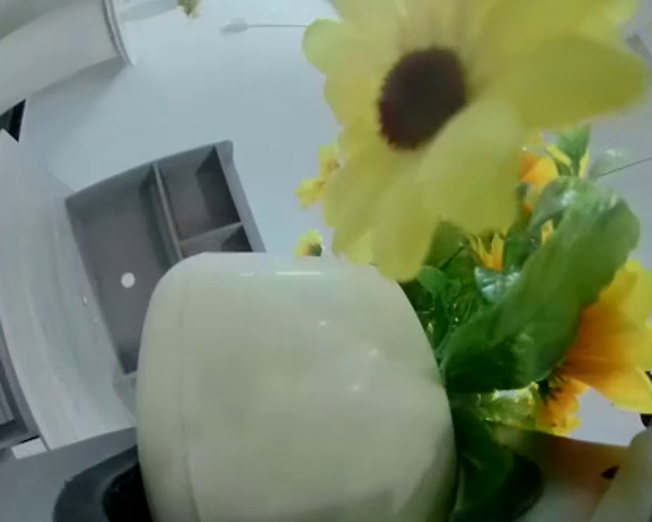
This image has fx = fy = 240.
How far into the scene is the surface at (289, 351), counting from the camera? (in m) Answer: approx. 0.071 m
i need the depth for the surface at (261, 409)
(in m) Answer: approx. 0.061 m
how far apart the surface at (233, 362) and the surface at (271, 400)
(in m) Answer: approx. 0.017 m
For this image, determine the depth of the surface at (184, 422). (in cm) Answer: approx. 5.4 cm
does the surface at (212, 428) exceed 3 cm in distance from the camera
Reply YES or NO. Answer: YES
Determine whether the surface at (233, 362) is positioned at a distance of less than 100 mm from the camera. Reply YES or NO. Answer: YES
